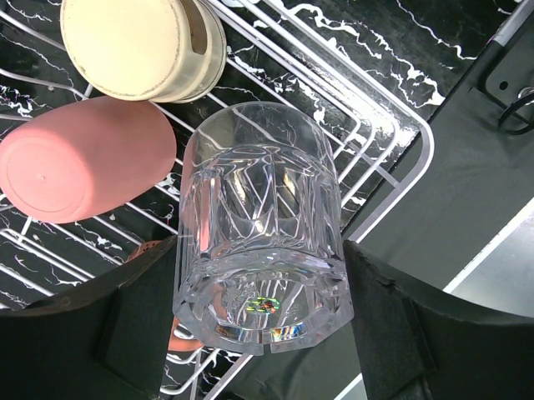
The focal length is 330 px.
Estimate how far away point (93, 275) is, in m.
0.347
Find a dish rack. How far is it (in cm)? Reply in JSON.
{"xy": [382, 124], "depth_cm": 27.4}
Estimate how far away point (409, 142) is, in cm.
27.8
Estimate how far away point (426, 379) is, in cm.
7.2
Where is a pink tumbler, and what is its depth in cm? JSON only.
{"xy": [88, 156], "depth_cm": 16.7}
